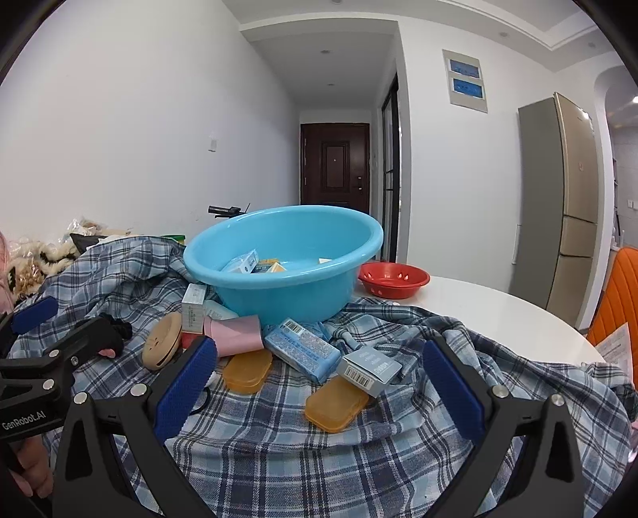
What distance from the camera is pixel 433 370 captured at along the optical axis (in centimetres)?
9.2

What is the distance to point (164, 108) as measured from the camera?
0.799 m

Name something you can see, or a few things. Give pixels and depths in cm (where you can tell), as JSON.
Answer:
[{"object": "fridge", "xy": [570, 207]}, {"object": "light blue basin", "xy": [283, 263]}, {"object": "barcoded grey box", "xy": [369, 371], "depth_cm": 19.7}, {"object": "blue box", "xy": [303, 353], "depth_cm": 24.6}, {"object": "red bowl", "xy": [393, 279]}, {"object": "white round table", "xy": [499, 319], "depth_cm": 34.9}]

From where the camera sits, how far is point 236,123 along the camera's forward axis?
1.570 m

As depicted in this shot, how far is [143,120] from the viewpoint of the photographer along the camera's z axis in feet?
2.286

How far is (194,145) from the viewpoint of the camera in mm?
1125

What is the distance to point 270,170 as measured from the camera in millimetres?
2497

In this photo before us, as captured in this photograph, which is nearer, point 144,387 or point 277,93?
point 144,387

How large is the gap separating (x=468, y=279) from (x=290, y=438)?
6.080 ft

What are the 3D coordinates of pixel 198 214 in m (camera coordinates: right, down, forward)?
(-0.684, -0.304, 1.274)

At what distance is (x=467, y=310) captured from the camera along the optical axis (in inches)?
15.41

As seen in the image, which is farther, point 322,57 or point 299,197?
point 299,197

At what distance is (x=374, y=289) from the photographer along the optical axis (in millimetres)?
451

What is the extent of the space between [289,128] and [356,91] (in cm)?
113.1

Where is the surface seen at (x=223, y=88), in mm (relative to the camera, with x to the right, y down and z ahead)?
(-646, -1233, 1268)

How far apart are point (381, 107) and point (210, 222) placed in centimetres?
276.8

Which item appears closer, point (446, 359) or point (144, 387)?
point (144, 387)

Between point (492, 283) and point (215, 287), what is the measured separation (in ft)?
6.517
